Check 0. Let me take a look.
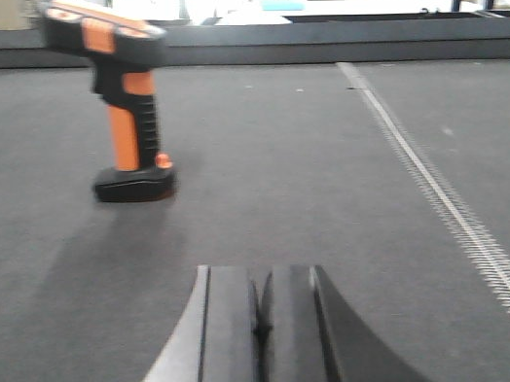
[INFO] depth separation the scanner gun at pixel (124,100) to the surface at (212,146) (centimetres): 21
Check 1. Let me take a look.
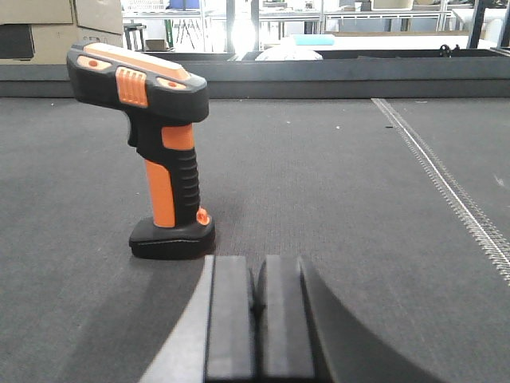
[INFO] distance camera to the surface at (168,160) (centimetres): 32
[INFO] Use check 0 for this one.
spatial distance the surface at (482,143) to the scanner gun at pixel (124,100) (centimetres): 43
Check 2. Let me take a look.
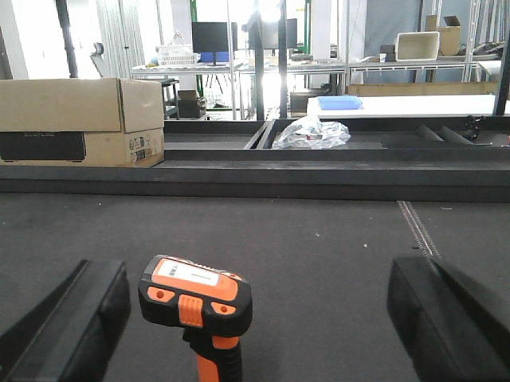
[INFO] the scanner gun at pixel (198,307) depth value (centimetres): 34
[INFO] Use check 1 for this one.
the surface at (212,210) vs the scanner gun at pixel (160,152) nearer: scanner gun at pixel (160,152)
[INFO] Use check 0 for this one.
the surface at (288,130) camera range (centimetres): 64
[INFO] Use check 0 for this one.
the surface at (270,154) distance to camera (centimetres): 57
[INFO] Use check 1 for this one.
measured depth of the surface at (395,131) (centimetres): 68
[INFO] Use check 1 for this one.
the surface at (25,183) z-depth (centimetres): 52
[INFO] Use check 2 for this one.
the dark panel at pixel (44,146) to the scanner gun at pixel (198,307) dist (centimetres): 92
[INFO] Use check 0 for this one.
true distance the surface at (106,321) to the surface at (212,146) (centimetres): 31
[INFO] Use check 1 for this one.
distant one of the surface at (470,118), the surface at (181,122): surface at (470,118)
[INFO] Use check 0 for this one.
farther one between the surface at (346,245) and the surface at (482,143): surface at (482,143)
